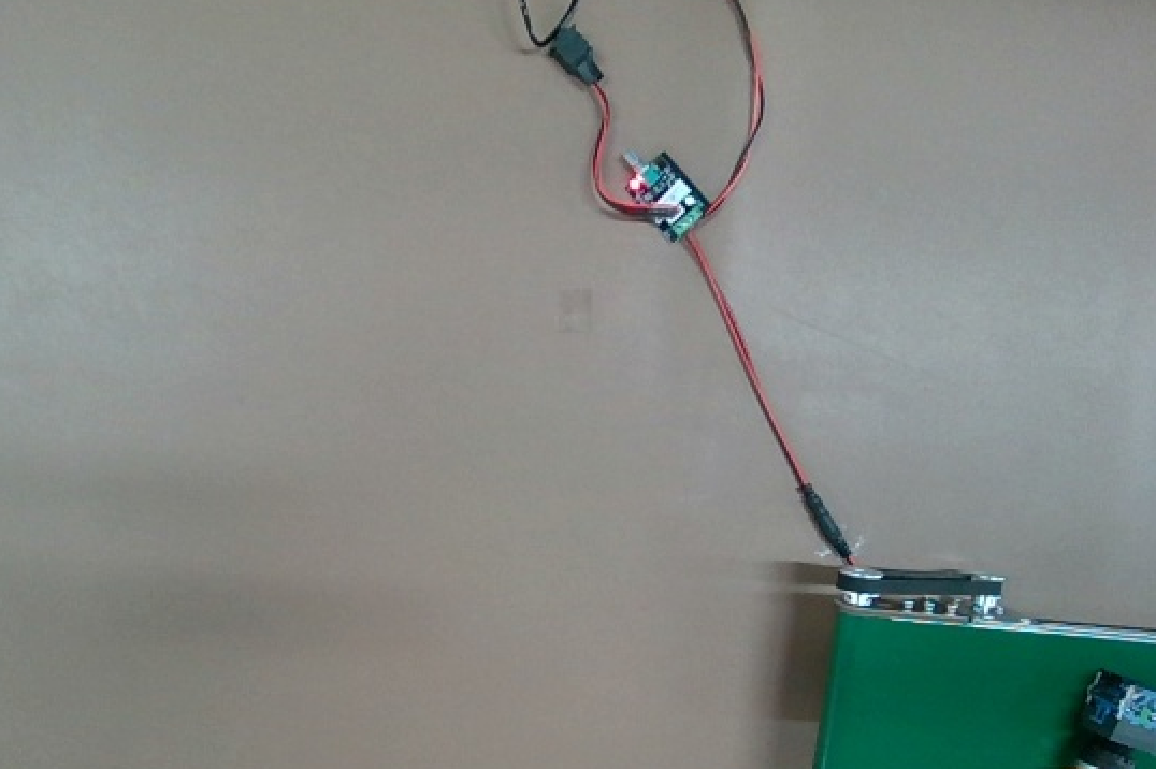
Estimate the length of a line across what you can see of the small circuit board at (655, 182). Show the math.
Actual span ≈ 6.3 cm
Opposite edges: (631, 153), (692, 225)
Span in pixels = √((692 − 631)² + (225 − 153)²) = 94 px
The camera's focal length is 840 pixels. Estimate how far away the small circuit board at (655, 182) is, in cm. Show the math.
Depth = focal length × actual span / span in pixels = 840 × 6.3 / 94 = 56.3 cm
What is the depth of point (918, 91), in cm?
54.6
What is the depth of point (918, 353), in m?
0.57
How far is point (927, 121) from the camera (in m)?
0.55
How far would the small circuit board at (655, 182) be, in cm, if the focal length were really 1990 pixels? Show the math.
Depth = focal length × actual span / span in pixels = 1990 × 6.3 / 94 = 133.4 cm
